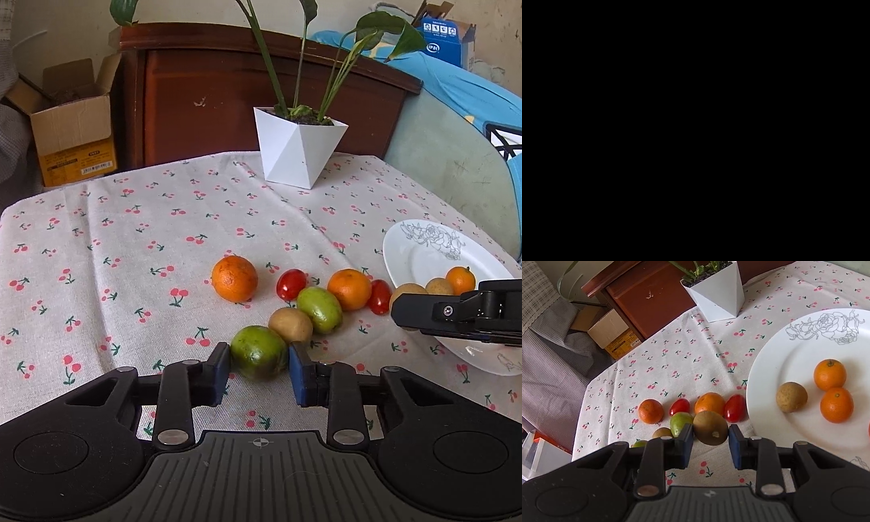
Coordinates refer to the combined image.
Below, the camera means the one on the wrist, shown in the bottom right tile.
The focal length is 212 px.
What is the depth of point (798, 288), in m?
0.315
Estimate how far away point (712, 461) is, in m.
0.193
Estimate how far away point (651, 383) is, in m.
0.323
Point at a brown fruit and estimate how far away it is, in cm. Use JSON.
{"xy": [711, 427], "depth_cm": 13.6}
